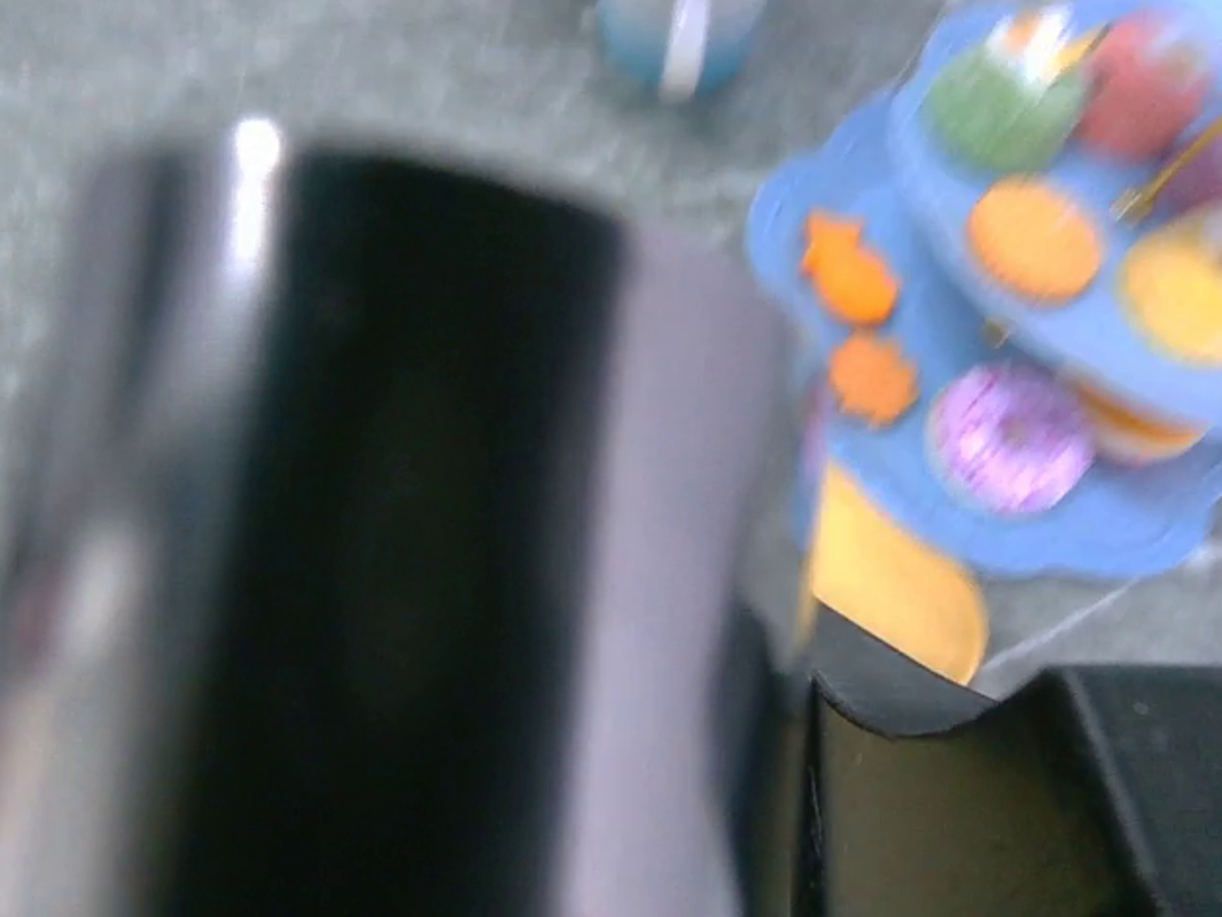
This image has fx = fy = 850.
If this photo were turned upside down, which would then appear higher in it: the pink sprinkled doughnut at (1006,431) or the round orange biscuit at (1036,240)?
the pink sprinkled doughnut
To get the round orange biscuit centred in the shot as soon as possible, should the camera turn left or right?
right
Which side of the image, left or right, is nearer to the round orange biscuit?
right
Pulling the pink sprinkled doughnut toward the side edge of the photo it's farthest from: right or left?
left
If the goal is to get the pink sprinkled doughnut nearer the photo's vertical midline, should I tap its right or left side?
right
